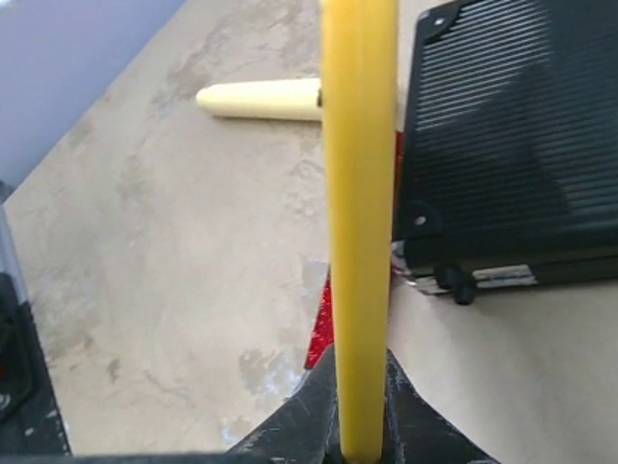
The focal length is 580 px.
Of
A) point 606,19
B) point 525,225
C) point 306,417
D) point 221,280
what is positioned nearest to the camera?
point 306,417

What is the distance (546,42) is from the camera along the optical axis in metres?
0.345

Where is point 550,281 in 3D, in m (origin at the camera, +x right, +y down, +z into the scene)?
(0.135, 0.027, 0.312)

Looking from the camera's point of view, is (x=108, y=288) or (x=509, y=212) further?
(x=108, y=288)

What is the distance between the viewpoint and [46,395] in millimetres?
563

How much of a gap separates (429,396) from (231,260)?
0.227 meters

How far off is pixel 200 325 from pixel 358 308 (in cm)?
43.9

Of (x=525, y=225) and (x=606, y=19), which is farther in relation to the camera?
(x=606, y=19)

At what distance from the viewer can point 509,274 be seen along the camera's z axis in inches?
12.28

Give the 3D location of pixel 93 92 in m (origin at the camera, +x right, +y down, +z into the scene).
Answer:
(-0.285, -0.185, 0.828)

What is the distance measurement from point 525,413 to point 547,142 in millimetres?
150

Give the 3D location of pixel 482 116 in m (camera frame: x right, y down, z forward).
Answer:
(0.104, -0.069, 0.345)

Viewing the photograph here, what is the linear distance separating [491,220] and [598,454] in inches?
5.26

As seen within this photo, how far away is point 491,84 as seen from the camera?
1.159 feet

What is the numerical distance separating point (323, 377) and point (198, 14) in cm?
72.0

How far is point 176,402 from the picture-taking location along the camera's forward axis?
46.5cm

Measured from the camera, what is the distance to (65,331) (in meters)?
0.599

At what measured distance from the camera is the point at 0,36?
752 mm

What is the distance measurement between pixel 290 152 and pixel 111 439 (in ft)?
0.947

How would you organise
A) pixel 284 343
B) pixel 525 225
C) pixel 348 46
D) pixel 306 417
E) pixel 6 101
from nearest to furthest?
pixel 348 46 < pixel 306 417 < pixel 525 225 < pixel 284 343 < pixel 6 101

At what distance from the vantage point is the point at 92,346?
1.848 feet

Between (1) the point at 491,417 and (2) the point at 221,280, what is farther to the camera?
(2) the point at 221,280

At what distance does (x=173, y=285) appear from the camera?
0.537 m
